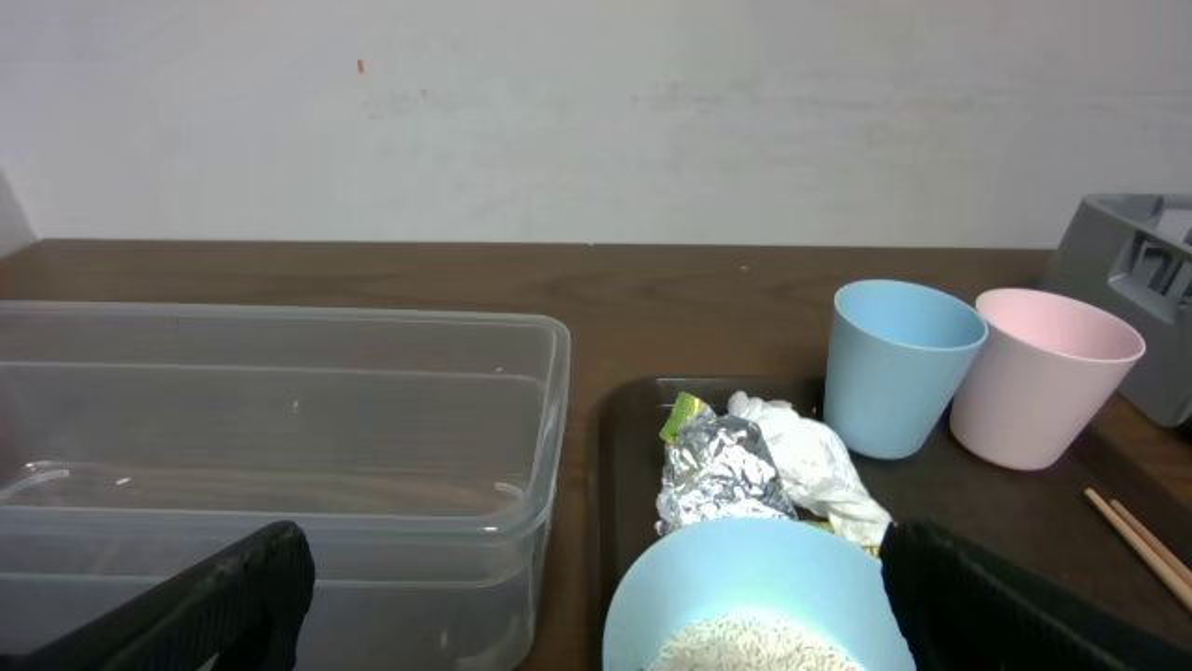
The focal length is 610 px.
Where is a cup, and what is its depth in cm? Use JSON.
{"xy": [1049, 325], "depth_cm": 34.2}
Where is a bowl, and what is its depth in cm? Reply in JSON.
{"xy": [738, 565], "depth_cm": 24.8}
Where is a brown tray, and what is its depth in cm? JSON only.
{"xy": [1025, 513], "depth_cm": 31.4}
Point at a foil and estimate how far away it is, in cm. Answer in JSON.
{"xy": [721, 483], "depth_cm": 29.3}
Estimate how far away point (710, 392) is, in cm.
40.0
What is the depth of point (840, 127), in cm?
56.2
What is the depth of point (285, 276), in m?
0.548
